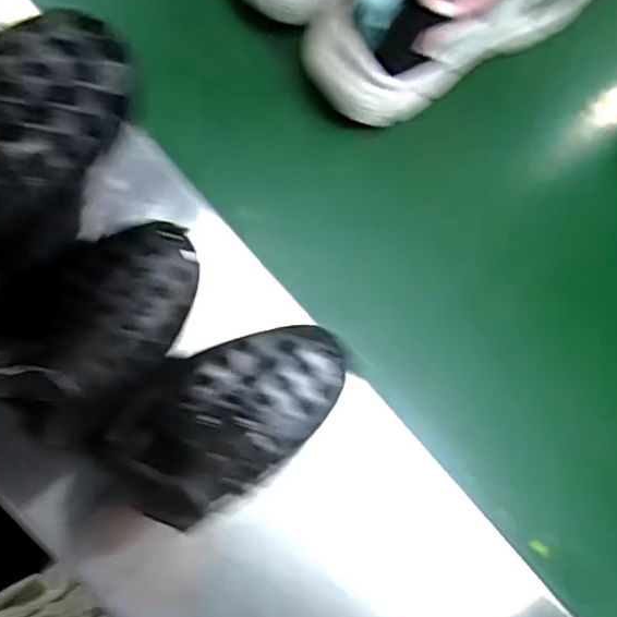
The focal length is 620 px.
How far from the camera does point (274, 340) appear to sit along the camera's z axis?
1.049 feet

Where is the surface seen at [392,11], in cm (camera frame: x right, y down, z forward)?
(3.9, -16.2, 43.2)

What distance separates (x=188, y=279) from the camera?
32.9cm

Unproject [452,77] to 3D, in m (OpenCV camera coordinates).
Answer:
(0.091, -0.151, 0.525)

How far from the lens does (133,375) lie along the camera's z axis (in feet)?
0.94

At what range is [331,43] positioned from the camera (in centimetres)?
49.6

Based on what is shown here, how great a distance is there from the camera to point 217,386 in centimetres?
30.0

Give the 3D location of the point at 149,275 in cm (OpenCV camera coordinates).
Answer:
(-8.4, -1.3, 31.8)

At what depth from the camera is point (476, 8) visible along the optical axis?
0.47 metres

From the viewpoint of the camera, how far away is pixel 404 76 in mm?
497

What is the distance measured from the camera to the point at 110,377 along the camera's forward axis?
10.82 inches

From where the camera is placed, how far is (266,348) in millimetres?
316
